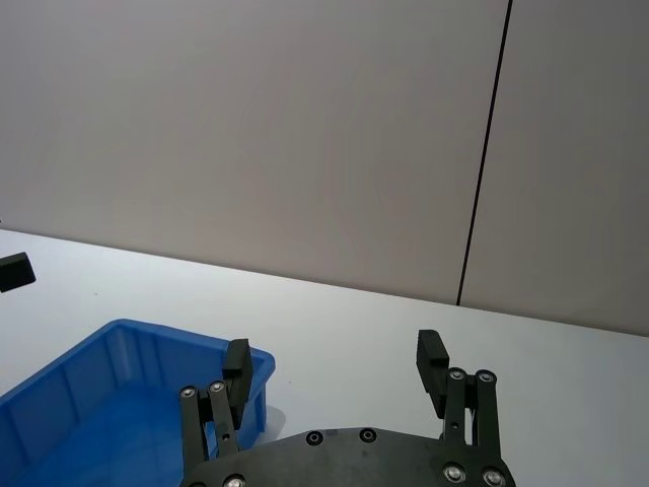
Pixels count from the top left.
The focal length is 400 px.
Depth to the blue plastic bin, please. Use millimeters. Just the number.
371
